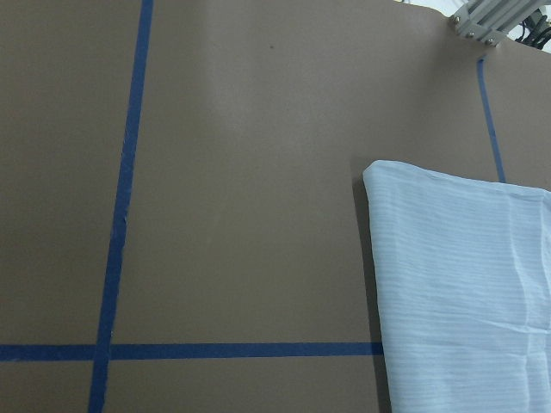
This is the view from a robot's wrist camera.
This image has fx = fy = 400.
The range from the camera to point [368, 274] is 35.2 cm.
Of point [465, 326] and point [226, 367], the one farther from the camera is point [465, 326].
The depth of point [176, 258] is 29.9 cm.
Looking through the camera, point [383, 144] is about 40.8 cm away.
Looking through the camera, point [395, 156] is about 40.9 cm away.
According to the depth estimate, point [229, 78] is 36.7 cm from the camera.
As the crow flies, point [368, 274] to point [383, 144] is 13.9 cm.
